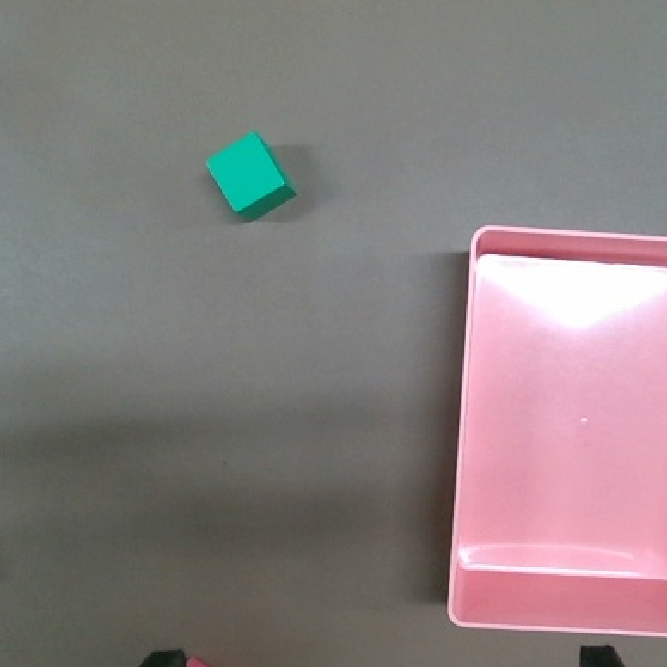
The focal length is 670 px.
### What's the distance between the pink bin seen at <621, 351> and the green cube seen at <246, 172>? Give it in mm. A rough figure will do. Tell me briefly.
Just about 360 mm.

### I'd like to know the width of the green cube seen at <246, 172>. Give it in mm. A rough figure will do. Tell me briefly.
Looks like 51 mm.

